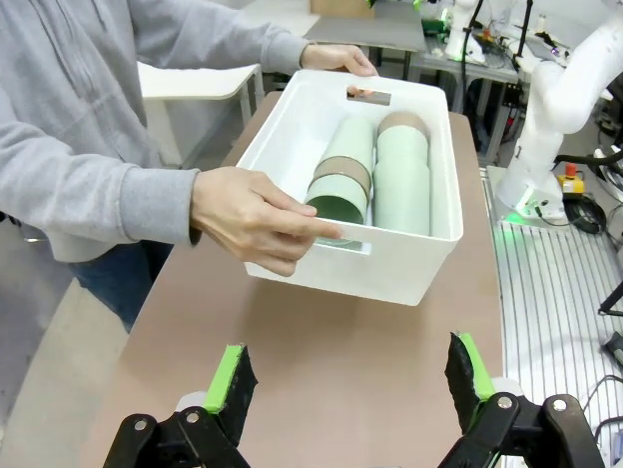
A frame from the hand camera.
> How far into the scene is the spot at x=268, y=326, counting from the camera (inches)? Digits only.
21.5
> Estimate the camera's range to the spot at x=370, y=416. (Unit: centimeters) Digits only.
44.7
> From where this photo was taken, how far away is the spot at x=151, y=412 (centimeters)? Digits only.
44.6
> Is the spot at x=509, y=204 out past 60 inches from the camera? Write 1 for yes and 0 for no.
0
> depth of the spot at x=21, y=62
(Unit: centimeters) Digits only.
32.6
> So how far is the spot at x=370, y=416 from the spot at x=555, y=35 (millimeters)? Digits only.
3337
